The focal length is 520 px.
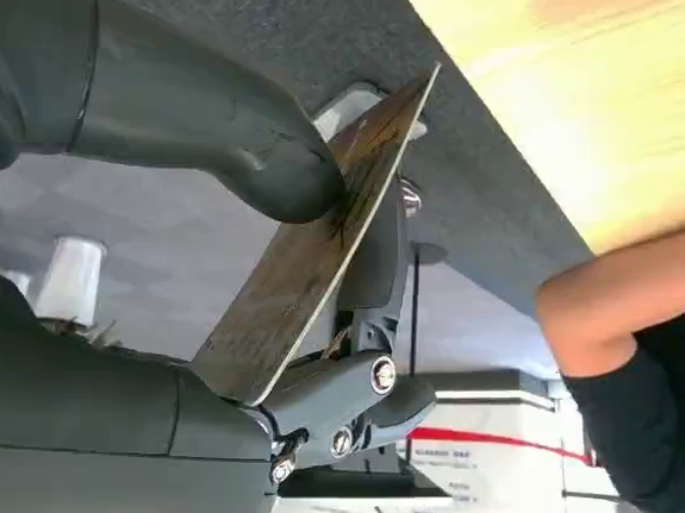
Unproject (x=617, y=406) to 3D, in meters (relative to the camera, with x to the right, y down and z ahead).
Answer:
(0.342, 0.187, 0.644)

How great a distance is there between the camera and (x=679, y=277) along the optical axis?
1.594 feet

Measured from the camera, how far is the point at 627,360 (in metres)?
0.62

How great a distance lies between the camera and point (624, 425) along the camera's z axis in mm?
657

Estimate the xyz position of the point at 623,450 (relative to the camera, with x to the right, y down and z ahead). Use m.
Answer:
(0.367, 0.254, 0.675)

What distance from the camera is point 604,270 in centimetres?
54.4

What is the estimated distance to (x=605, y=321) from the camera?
1.810ft

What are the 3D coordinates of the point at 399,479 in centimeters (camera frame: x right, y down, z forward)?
(13.3, 52.1, 120.0)

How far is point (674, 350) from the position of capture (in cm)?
70.7

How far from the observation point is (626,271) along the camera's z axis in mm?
523

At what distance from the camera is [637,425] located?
25.81 inches

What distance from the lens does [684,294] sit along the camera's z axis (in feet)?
1.61
